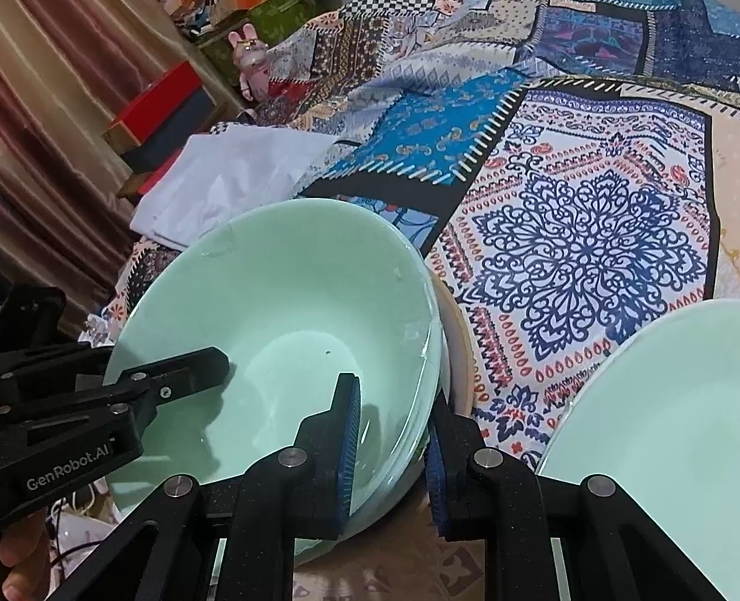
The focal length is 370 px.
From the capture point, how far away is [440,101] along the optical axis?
0.317m

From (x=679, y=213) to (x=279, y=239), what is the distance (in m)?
0.221

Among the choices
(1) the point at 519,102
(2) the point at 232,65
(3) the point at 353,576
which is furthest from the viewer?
(2) the point at 232,65

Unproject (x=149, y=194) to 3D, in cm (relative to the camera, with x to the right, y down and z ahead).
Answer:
(-46.3, -21.9, 65.8)

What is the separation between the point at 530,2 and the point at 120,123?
934 mm

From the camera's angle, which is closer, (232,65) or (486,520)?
(486,520)

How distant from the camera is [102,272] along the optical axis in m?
1.328

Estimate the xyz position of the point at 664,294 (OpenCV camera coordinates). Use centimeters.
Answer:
(14.6, -0.3, 14.3)

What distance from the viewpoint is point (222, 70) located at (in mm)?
1319

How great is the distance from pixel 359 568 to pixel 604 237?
21.6 cm

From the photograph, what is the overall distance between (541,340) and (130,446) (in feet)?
0.590

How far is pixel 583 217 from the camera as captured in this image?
0.195m

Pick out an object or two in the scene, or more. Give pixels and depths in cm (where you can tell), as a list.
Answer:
- wide pale green plate [714, 440]
- pink toy rabbit [250, 61]: 76.8 cm

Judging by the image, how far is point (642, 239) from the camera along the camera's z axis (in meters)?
0.164

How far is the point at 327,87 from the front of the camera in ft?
2.462

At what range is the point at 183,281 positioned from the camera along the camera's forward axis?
164 millimetres

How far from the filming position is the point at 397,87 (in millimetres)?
478

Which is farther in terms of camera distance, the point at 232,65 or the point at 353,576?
the point at 232,65
